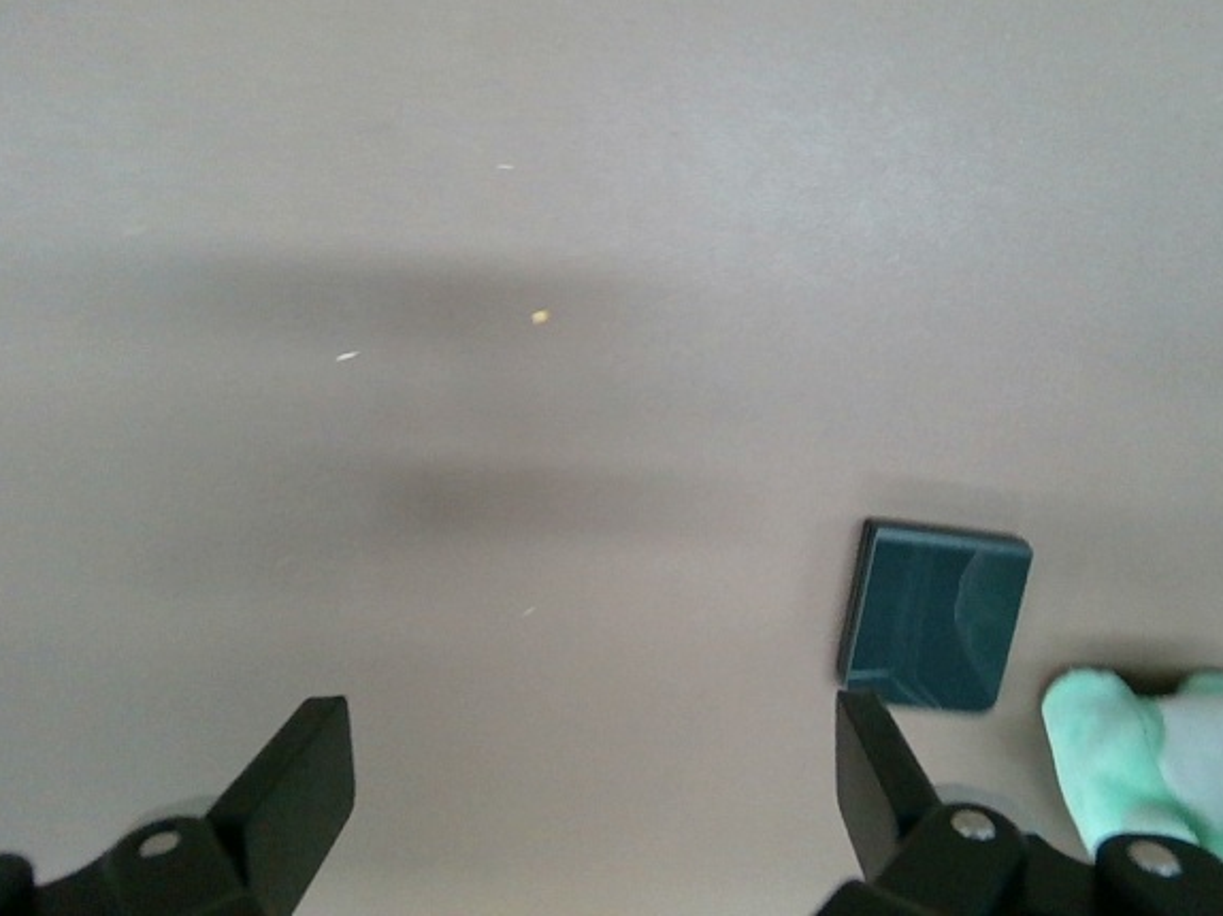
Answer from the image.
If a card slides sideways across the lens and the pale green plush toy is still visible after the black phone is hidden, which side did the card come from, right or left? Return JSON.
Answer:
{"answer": "left"}
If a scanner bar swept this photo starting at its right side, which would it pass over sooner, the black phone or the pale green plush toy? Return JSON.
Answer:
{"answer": "the pale green plush toy"}
